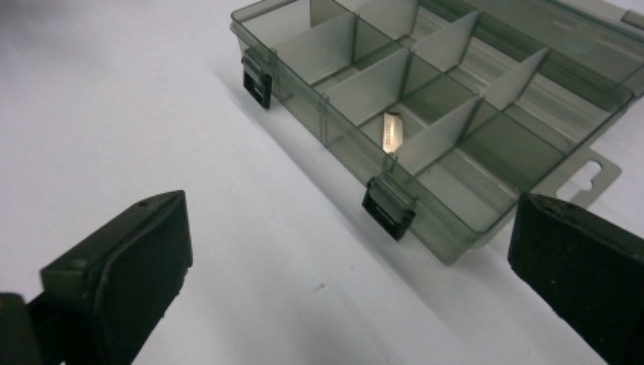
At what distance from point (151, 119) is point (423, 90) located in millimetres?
174

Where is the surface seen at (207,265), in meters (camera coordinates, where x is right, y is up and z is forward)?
(-0.056, -0.041, 0.163)

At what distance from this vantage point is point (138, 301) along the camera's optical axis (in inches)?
2.56

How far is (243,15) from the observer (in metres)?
0.212

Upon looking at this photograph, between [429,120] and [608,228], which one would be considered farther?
[429,120]

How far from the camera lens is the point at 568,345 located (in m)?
0.143

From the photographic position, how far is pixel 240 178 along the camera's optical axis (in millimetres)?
190

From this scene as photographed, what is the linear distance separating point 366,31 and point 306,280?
154 millimetres

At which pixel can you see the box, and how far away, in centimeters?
(457, 128), 17.9 centimeters

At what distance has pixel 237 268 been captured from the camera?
0.162m

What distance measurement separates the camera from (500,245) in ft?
0.550

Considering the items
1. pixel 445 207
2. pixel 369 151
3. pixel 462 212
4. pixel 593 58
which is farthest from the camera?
pixel 593 58

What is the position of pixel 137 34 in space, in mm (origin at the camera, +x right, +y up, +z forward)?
(-151, 121, 269)

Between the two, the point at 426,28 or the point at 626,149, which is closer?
the point at 626,149

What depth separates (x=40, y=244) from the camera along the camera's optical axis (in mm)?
169

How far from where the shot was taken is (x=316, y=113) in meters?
0.183

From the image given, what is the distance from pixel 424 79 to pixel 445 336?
13.6 centimetres

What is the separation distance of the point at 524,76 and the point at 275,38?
0.167 metres
